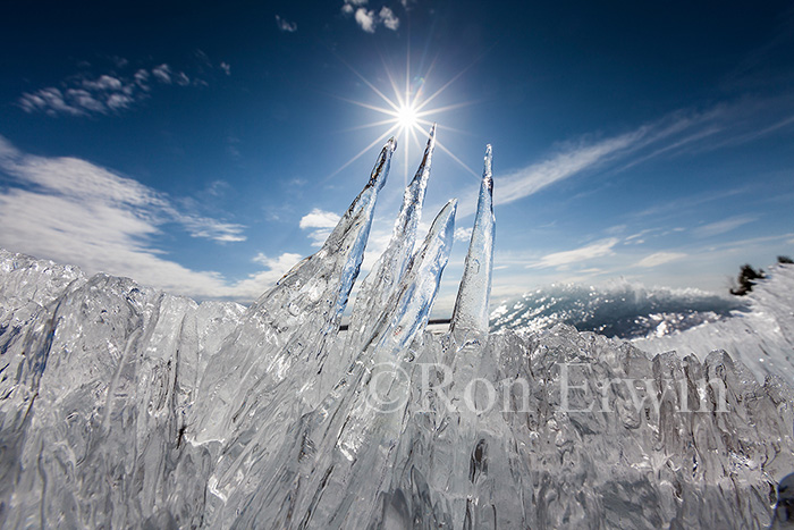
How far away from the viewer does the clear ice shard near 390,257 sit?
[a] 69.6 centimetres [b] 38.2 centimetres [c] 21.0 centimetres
b
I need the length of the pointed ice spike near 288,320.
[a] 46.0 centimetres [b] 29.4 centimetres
b
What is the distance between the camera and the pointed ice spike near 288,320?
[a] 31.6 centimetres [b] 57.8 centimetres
a
